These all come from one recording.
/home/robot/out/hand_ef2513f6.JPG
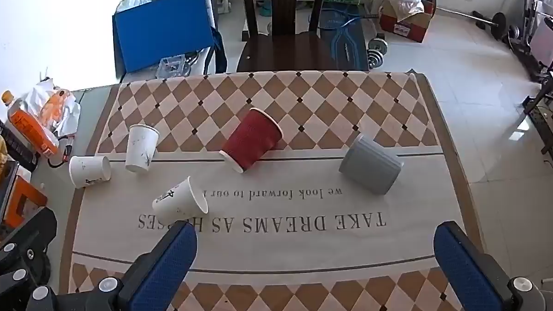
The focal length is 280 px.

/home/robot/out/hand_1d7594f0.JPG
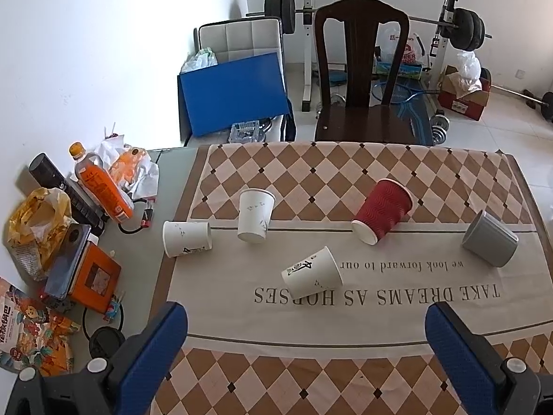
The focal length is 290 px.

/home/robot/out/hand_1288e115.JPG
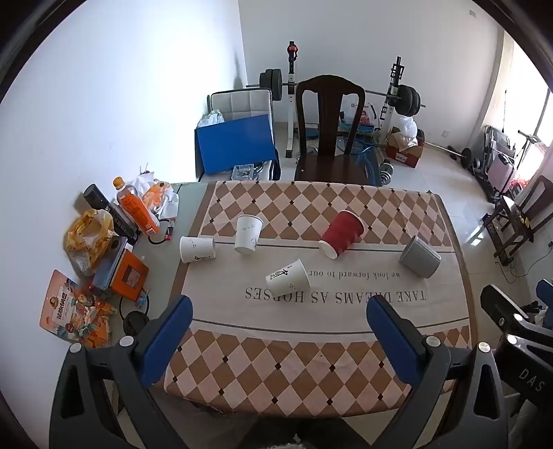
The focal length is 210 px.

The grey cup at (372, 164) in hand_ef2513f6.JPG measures 10 centimetres across.
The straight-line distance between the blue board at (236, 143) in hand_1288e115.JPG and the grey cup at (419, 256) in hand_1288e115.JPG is 111 centimetres.
